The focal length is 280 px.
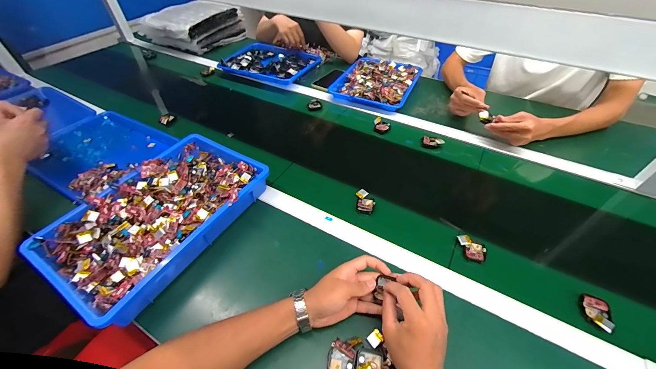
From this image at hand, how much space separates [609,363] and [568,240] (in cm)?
47.4

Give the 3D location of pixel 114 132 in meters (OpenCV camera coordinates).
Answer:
(-0.579, -0.140, 0.749)

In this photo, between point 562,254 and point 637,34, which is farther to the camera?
point 562,254

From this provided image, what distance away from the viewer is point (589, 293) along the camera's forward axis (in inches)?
17.77

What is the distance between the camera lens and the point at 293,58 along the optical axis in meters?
1.05

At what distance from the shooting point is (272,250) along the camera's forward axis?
0.52 m

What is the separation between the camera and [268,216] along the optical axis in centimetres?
56.2

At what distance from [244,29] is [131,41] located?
0.49m

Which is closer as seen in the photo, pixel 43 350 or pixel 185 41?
pixel 43 350

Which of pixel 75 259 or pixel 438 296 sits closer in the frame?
pixel 438 296

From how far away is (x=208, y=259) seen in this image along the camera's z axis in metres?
0.51

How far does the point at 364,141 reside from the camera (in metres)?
1.33

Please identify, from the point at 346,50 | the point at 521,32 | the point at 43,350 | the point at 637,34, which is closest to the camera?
the point at 637,34

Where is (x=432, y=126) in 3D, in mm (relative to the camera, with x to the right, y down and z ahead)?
(298, -166, 791)

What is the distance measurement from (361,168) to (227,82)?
70.1 cm

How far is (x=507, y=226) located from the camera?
1035mm

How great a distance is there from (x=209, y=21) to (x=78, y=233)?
3.082 feet

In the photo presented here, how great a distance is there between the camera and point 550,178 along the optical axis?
3.296 ft

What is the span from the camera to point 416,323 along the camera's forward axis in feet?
1.10

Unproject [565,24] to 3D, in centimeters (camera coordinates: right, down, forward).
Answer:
(19.9, -13.4, 23.1)

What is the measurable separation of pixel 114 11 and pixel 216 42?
43.7 centimetres

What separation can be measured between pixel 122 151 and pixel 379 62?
84.4 cm

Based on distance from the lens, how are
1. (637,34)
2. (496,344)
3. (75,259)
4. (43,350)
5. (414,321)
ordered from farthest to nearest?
1. (43,350)
2. (75,259)
3. (496,344)
4. (414,321)
5. (637,34)
